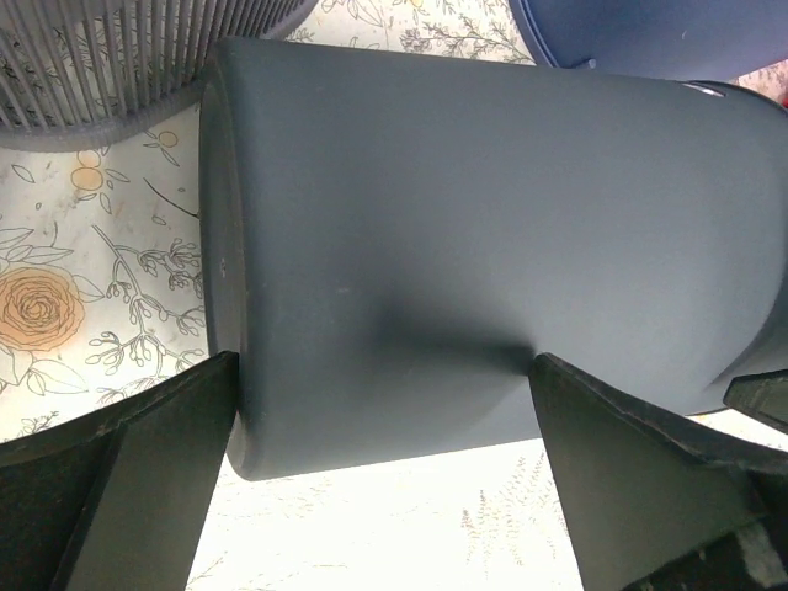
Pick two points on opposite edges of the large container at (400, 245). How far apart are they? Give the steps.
True span ~ 11.9 cm
Edge pixels: (493, 64), (493, 443)
Apparent span = 443 - 64 = 379 px
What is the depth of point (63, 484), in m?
0.070
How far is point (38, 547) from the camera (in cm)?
6.6
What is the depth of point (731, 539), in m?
0.063
